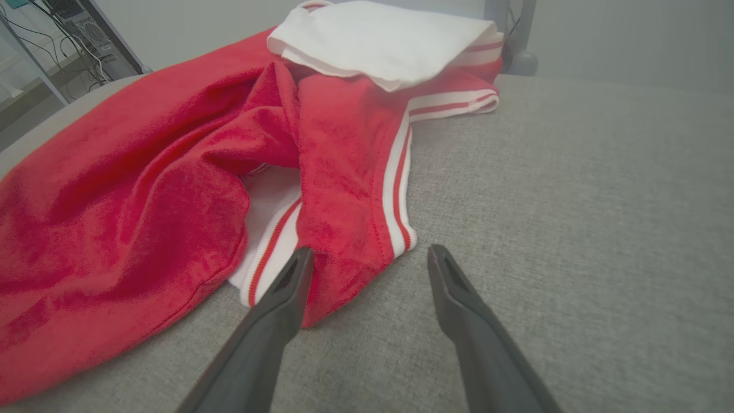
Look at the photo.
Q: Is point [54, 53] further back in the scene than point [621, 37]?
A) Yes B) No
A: A
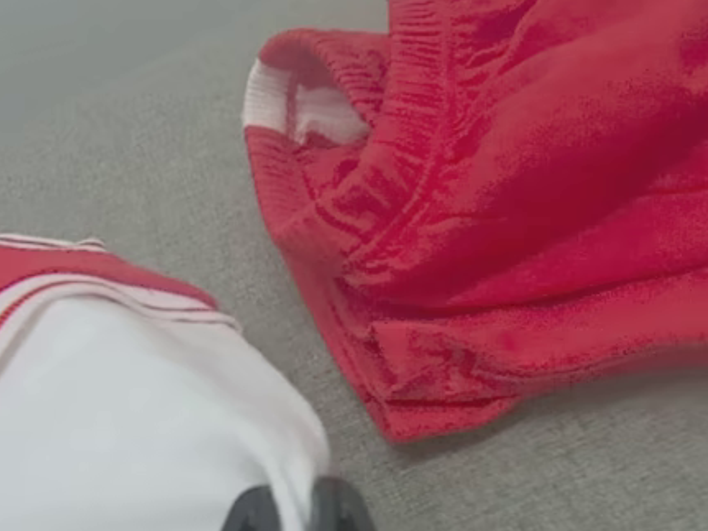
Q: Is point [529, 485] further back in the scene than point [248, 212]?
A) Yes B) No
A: B
